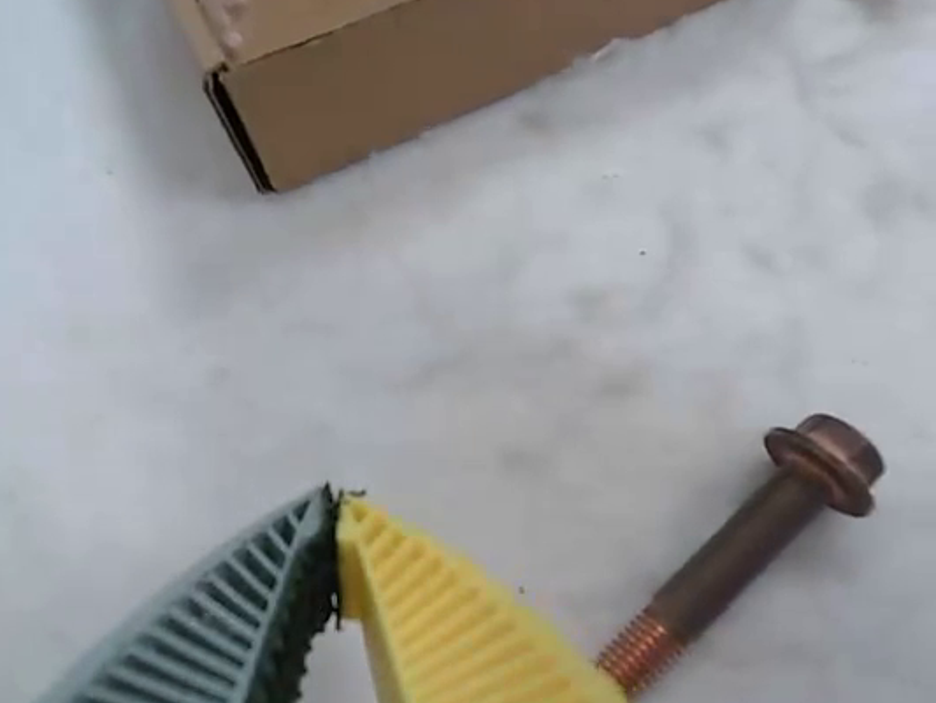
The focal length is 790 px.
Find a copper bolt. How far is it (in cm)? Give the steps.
Position in the image: (741, 542)
Edges: (619, 630), (864, 436)
Apparent span = √((864 - 619)² + (630 - 436)²) = 313 px
Real span ≈ 5.8 cm
Depth = focal length × real span / apparent span = 790 × 5.8 / 313 = 14.6 cm
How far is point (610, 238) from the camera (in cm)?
18.9
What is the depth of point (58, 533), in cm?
18.3
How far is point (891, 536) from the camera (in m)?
0.153
